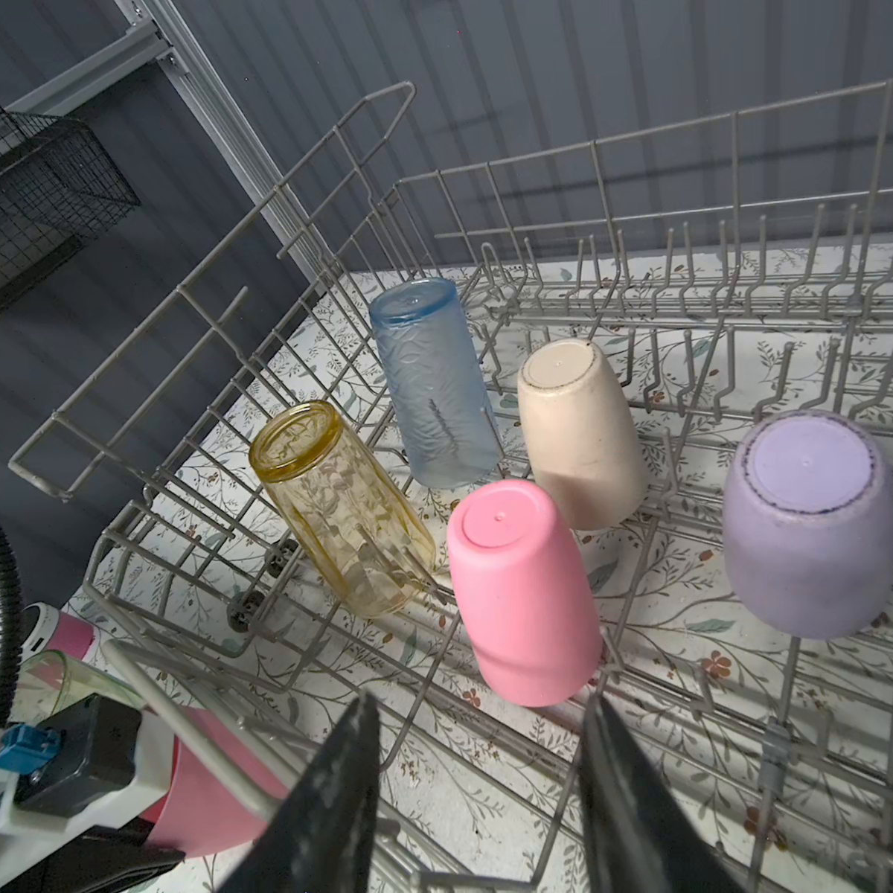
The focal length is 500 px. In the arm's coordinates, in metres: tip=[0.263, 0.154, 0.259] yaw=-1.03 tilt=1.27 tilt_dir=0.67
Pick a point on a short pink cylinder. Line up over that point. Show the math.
Short pink cylinder: at (517, 565)
Going straight down, the gripper lands at: (653, 872)
Offset right in the picture ≈ -0.022 m
Offset up in the picture ≈ 0.096 m
Picture right, in the arm's axes = (cos(yaw), sin(yaw)) = (cos(-1.03), sin(-1.03)) = (0.515, -0.857)
Picture up, in the arm's axes = (-sin(yaw), cos(yaw)) = (0.857, 0.515)
Move = offset right · picture right + offset up · picture up = -0.022 · (0.515, -0.857) + 0.096 · (0.857, 0.515) = (0.071, 0.068) m
Goal = tip + move = (0.263, 0.154) + (0.071, 0.068) = (0.334, 0.222) m
Length of the move = √(0.071² + 0.068²) = 0.098 m
Lined up before moving (within 0.02 m)? 0.098 ≥ 0.02, so no
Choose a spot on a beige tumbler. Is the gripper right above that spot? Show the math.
Beige tumbler: at (577, 423)
Going straight down, the gripper lands at: (653, 872)
Offset right in the picture ≈ 0.017 m (as if seen from straight overhead; perspective puts the point's pixel left of the landing spot)
Offset up in the picture ≈ 0.180 m
Picture right, in the arm's axes = (cos(yaw), sin(yaw)) = (cos(-1.03), sin(-1.03)) = (0.515, -0.857)
Picture up, in the arm's axes = (-sin(yaw), cos(yaw)) = (0.857, 0.515)
Move = offset right · picture right + offset up · picture up = 0.017 · (0.515, -0.857) + 0.180 · (0.857, 0.515) = (0.163, 0.078) m
Goal = tip + move = (0.263, 0.154) + (0.163, 0.078) = (0.426, 0.232) m
Length of the move = √(0.163² + 0.078²) = 0.181 m
Lined up (within 0.02 m)? 0.181 ≥ 0.02, so no
